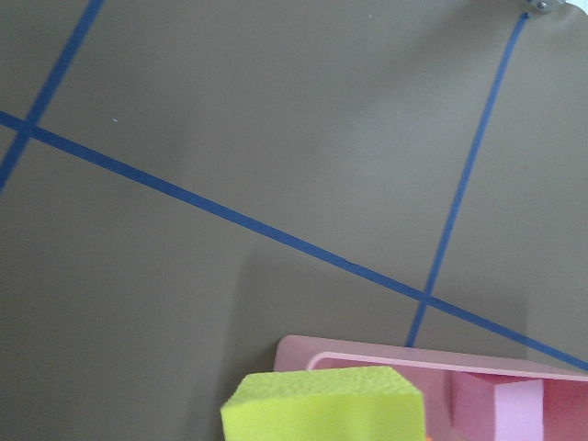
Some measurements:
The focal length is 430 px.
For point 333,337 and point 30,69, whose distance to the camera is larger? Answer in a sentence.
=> The farther one is point 333,337.
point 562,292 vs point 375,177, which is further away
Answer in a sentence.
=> It would be point 562,292.
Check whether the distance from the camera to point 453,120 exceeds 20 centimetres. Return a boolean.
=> True
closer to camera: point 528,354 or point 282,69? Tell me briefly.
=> Looks like point 282,69.
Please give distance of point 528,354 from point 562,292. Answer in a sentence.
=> It comes to 8.7 centimetres.
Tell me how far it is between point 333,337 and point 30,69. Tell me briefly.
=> Roughly 35.4 centimetres.
